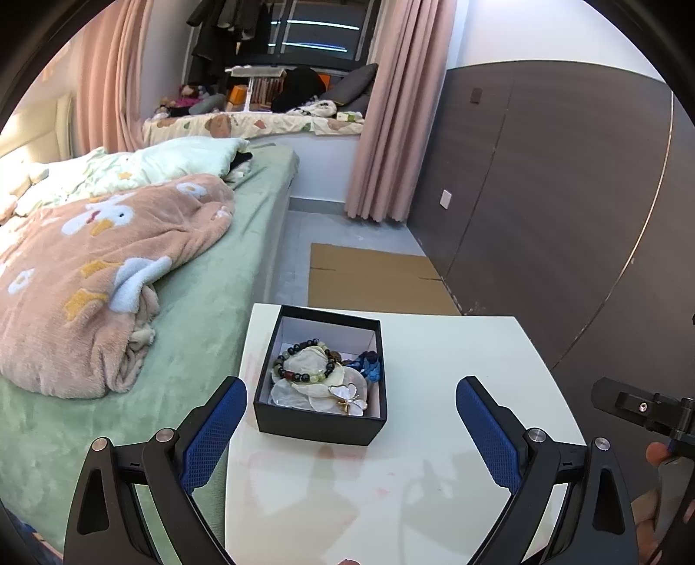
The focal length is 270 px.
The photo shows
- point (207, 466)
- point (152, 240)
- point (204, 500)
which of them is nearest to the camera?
point (207, 466)

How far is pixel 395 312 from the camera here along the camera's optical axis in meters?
1.074

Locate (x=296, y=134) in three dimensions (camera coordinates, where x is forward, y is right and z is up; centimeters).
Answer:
(136.1, -31.7, 100.7)

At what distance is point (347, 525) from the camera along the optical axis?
162mm

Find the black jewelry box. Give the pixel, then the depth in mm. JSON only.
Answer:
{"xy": [322, 417], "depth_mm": 188}

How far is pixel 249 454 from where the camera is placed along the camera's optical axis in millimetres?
194

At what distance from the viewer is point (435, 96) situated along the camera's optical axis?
117.3 cm

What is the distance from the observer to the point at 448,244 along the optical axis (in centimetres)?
127.0

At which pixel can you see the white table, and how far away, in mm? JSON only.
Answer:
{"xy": [435, 456], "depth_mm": 223}

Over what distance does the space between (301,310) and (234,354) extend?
4.01 inches

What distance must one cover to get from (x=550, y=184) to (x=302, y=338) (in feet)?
2.894

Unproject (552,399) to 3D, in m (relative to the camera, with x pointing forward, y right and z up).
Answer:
(0.287, 0.294, -0.140)

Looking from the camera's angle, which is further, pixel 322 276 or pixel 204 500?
pixel 322 276

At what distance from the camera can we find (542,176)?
64.9 centimetres

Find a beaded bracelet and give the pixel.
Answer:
(304, 370)

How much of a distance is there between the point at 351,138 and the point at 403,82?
1.597ft

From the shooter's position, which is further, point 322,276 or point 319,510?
point 322,276

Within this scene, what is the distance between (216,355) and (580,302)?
2.741 ft

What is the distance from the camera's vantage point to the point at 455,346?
13.72 inches

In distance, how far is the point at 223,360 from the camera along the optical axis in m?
0.273
